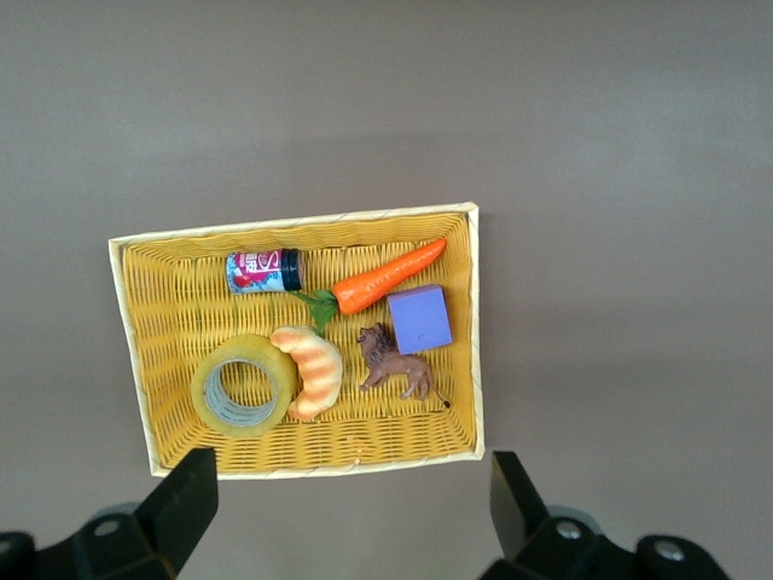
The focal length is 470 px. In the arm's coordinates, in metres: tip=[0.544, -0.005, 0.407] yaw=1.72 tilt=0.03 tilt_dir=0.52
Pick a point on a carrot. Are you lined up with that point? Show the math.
Carrot: at (360, 290)
Going straight down, the gripper lands at: (372, 296)
Gap right in the picture ≈ -0.013 m
Gap up in the picture ≈ 0.008 m
Picture right, in the arm's axes = (cos(yaw), sin(yaw)) = (cos(1.72), sin(1.72)) = (-0.149, 0.989)
Picture up, in the arm's axes = (-sin(yaw), cos(yaw)) = (-0.989, -0.149)
Move = gap right × picture right + gap up × picture up = -0.013 × (-0.149, 0.989) + 0.008 × (-0.989, -0.149) = (-0.006, -0.014) m
Target = tip + move = (0.544, -0.005) + (-0.006, -0.014) = (0.538, -0.019) m
Length of the move = √((-0.006)² + (-0.014)²) = 0.015 m
Lined up (within 0.02 m)? 0.015 < 0.02, so yes
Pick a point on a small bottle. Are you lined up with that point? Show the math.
Small bottle: at (274, 271)
Going straight down, the gripper lands at: (372, 296)
Gap right in the picture ≈ -0.104 m
Gap up in the picture ≈ 0.032 m
Picture right, in the arm's axes = (cos(yaw), sin(yaw)) = (cos(1.72), sin(1.72)) = (-0.149, 0.989)
Picture up, in the arm's axes = (-sin(yaw), cos(yaw)) = (-0.989, -0.149)
Move = gap right × picture right + gap up × picture up = -0.104 × (-0.149, 0.989) + 0.032 × (-0.989, -0.149) = (-0.016, -0.108) m
Target = tip + move = (0.544, -0.005) + (-0.016, -0.108) = (0.528, -0.113) m
Length of the move = √((-0.016)² + (-0.108)²) = 0.109 m
Lined up (within 0.02 m)? 0.109 ≥ 0.02, so no
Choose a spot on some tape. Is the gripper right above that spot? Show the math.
Tape: at (234, 419)
Going straight down, the gripper lands at: (372, 296)
Gap right in the picture ≈ -0.162 m
Gap up in the picture ≈ -0.143 m
Picture right, in the arm's axes = (cos(yaw), sin(yaw)) = (cos(1.72), sin(1.72)) = (-0.149, 0.989)
Picture up, in the arm's axes = (-sin(yaw), cos(yaw)) = (-0.989, -0.149)
Move = gap right × picture right + gap up × picture up = -0.162 × (-0.149, 0.989) + (-0.143) × (-0.989, -0.149) = (0.166, -0.139) m
Target = tip + move = (0.544, -0.005) + (0.166, -0.139) = (0.710, -0.144) m
Length of the move = √(0.166² + (-0.139)²) = 0.217 m
Lined up (within 0.02 m)? 0.217 ≥ 0.02, so no
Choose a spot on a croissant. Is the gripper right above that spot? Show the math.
Croissant: at (320, 363)
Going straight down, the gripper lands at: (372, 296)
Gap right in the picture ≈ -0.060 m
Gap up in the picture ≈ -0.076 m
Picture right, in the arm's axes = (cos(yaw), sin(yaw)) = (cos(1.72), sin(1.72)) = (-0.149, 0.989)
Picture up, in the arm's axes = (-sin(yaw), cos(yaw)) = (-0.989, -0.149)
Move = gap right × picture right + gap up × picture up = -0.060 × (-0.149, 0.989) + (-0.076) × (-0.989, -0.149) = (0.084, -0.048) m
Target = tip + move = (0.544, -0.005) + (0.084, -0.048) = (0.628, -0.053) m
Length of the move = √(0.084² + (-0.048)²) = 0.097 m
Lined up (within 0.02 m)? 0.097 ≥ 0.02, so no
